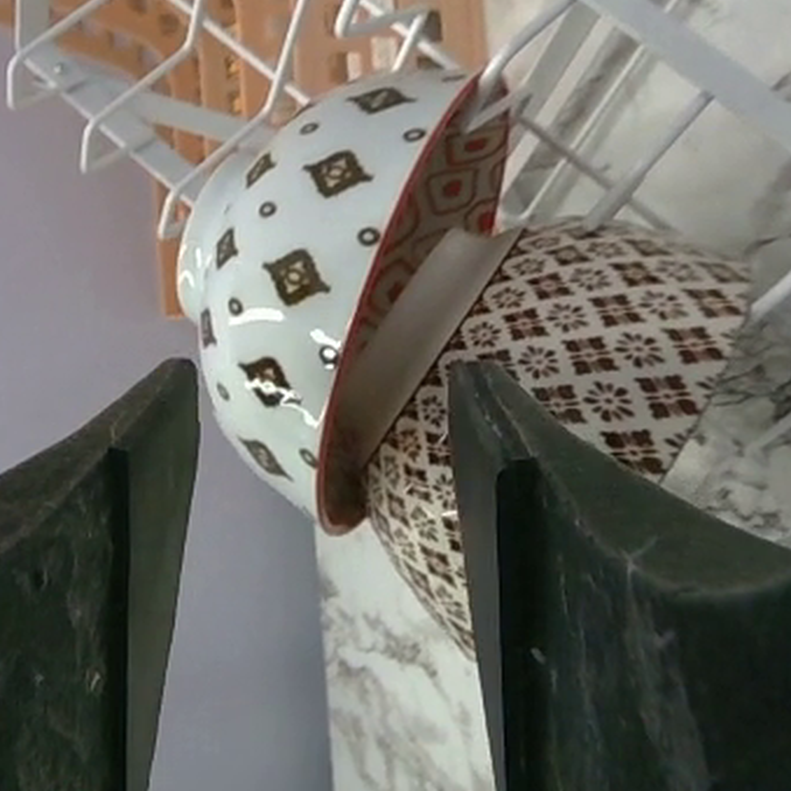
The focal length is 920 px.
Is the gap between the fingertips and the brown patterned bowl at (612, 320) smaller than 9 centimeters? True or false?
true
